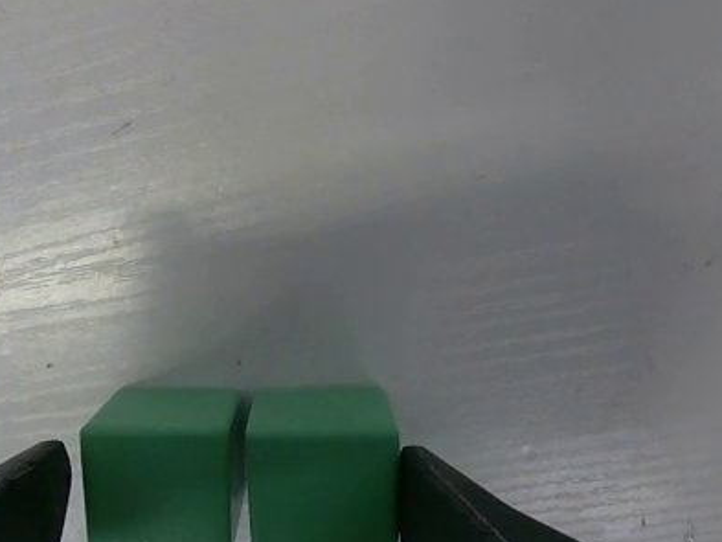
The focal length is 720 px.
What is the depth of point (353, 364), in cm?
16.3
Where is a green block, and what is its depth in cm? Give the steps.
Location: (324, 443)
Edge pixels: (248, 474), (395, 474)
Apparent span = 395 - 248 = 147 px
Actual span ~ 2.8 cm
Distance = focal length * actual span / apparent span = 720 * 2.8 / 147 = 13.7 cm
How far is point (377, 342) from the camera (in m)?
0.162
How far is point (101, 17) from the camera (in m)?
0.148
